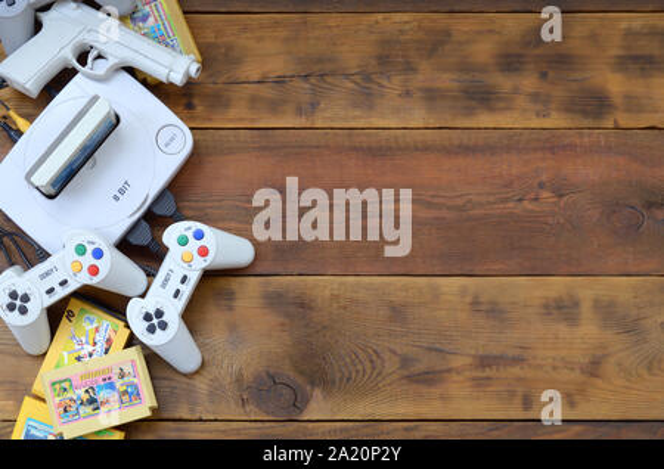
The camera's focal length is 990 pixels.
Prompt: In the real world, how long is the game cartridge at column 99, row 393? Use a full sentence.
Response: At full length, the game cartridge at column 99, row 393 measures close to 10.7 centimetres.

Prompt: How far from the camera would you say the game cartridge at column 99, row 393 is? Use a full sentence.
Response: The game cartridge at column 99, row 393 has a depth from the camera of 100.9 centimetres.

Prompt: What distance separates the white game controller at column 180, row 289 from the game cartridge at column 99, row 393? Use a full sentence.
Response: The actual distance between the white game controller at column 180, row 289 and the game cartridge at column 99, row 393 is close to 13.7 centimetres.

